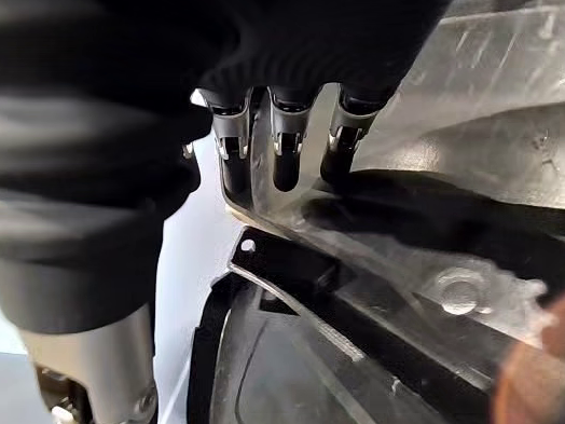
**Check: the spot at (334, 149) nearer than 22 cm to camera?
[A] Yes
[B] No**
A

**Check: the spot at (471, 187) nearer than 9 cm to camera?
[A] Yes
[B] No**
B

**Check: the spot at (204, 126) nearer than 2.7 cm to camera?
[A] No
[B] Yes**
A

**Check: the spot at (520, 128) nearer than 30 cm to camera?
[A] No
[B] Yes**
B

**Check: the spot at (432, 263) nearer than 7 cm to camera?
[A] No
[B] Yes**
A

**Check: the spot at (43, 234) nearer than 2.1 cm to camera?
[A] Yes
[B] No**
B

